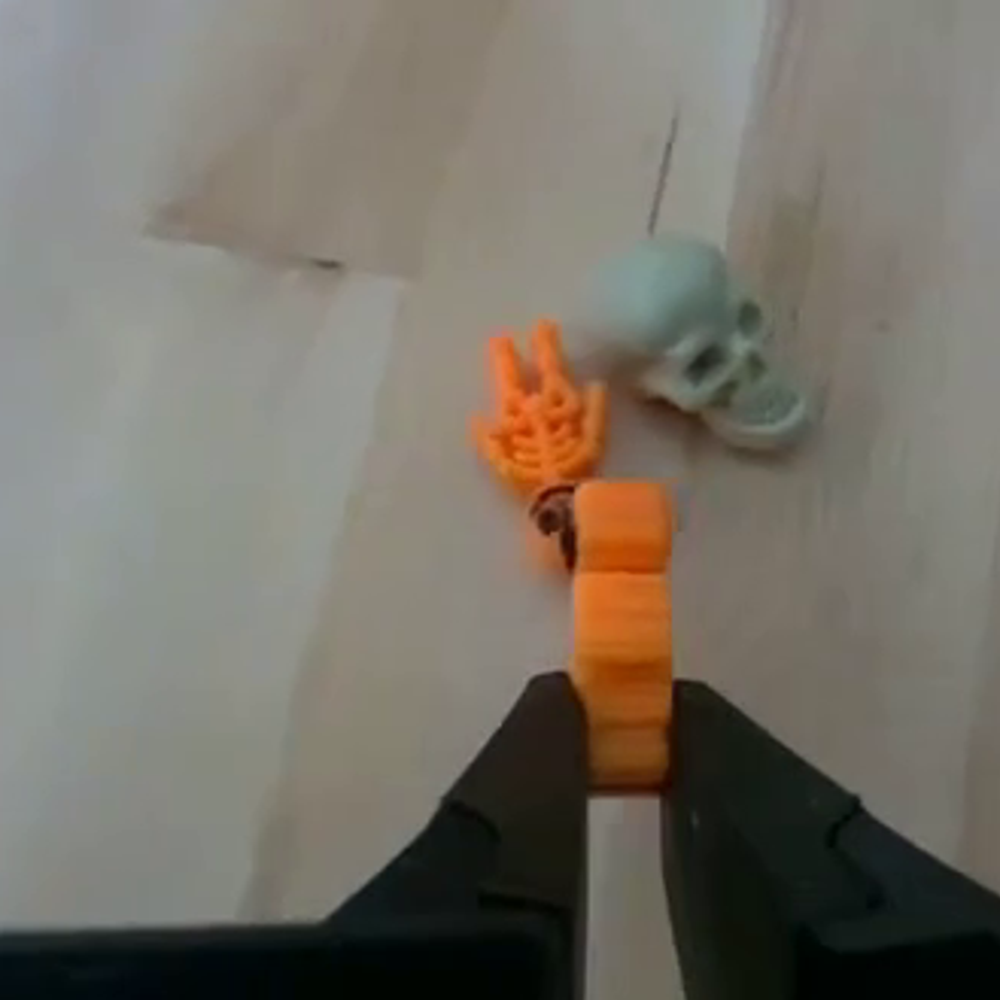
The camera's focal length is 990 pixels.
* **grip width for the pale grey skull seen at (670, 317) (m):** 0.018
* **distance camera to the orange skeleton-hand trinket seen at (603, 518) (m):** 0.108
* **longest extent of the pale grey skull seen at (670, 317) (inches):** 1.3
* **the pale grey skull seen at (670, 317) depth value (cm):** 12.6
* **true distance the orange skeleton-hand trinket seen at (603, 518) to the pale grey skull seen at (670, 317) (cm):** 3.3
